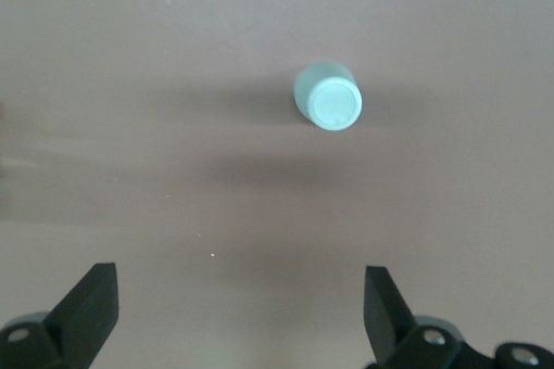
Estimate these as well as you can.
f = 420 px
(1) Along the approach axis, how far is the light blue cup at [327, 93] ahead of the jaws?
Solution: Approx. 271 mm.
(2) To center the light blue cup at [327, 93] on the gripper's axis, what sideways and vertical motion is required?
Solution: 68 mm to the right, 59 mm up.
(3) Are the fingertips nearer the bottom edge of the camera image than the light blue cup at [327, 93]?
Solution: Yes.
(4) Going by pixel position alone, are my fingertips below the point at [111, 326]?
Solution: No.
